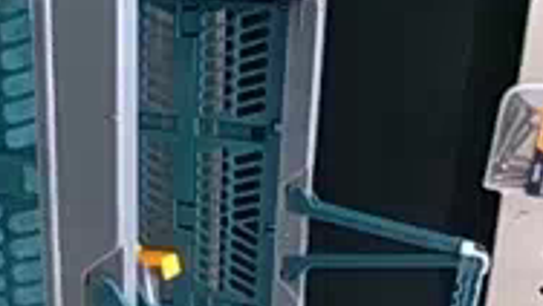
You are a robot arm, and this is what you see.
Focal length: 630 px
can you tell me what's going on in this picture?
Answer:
it's a blurry close-up of teal slatted plastic with grey edges, a small yellow-orange piece near the bottom, a big dark area, and a pale container partly in view on the right.
In this image, is pixel <356, 137> over 1000 millimetres away from the camera?
Answer:
no
Checking: how far is the basket near <73, 171> from my camera right now? Answer in a sentence.
Answer:
I'd estimate 212 millimetres.
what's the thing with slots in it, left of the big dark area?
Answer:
a teal slatted plastic basket
Which is farther away in this picture, pixel <385, 223> or pixel <160, 148>? Answer in a sentence.
Answer:
Pixel <160, 148> is further.
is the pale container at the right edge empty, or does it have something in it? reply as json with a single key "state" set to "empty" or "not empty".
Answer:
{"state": "not empty"}
